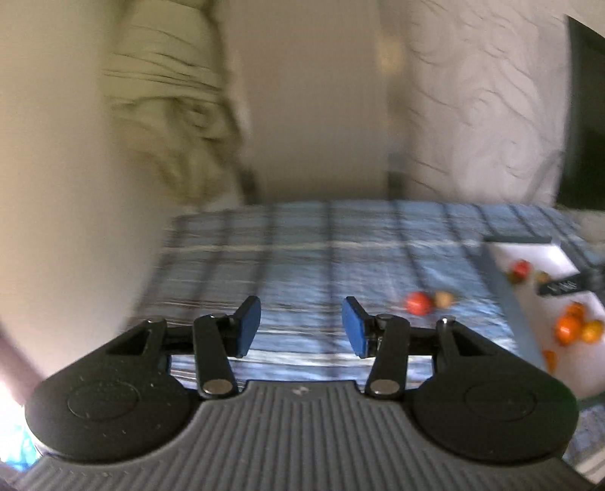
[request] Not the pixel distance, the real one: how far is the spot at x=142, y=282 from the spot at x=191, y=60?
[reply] Somewhere around 44.3 cm.
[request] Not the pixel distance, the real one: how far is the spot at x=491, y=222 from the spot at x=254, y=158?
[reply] Somewhere around 53.0 cm.
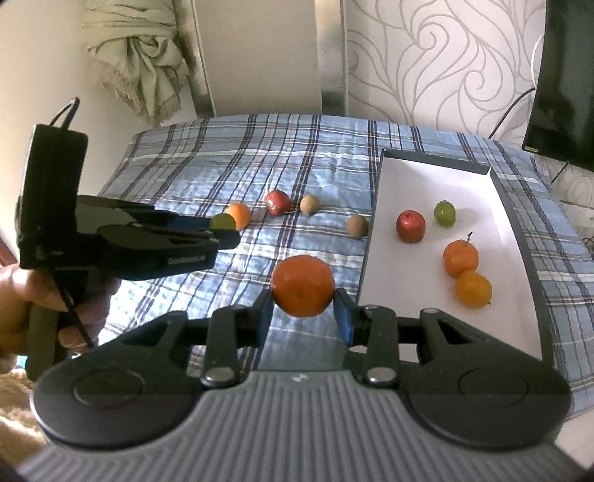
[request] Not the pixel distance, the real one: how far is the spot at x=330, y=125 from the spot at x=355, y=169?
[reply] Somewhere around 13.6 cm.
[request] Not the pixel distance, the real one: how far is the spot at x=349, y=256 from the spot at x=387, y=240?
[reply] Somewhere around 4.7 cm.
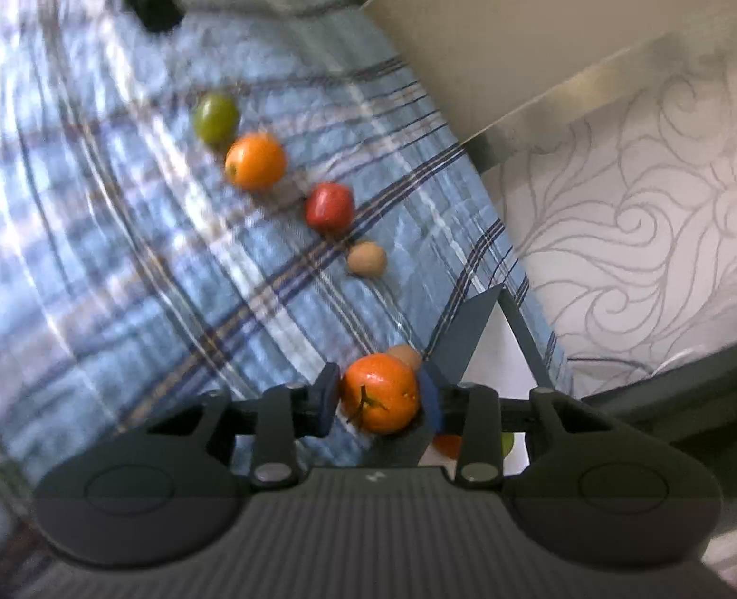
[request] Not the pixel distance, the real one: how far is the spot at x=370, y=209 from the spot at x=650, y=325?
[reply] Somewhere around 58.9 cm.
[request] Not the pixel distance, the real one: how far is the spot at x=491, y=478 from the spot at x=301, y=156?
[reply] Somewhere around 22.1 cm.
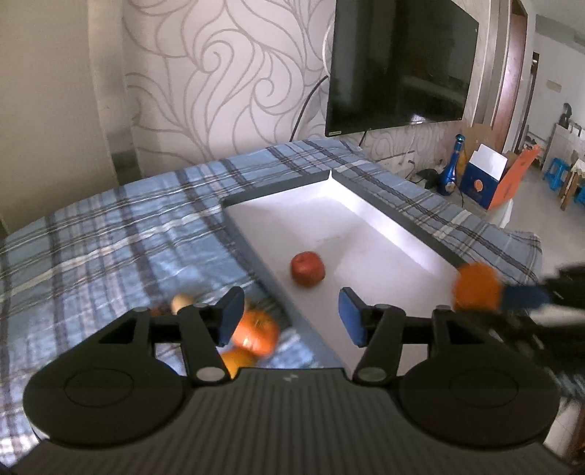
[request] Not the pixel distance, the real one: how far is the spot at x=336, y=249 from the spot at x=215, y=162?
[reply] Somewhere around 27.6 cm.
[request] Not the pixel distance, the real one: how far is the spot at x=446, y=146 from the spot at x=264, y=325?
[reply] Somewhere around 153.6 cm.
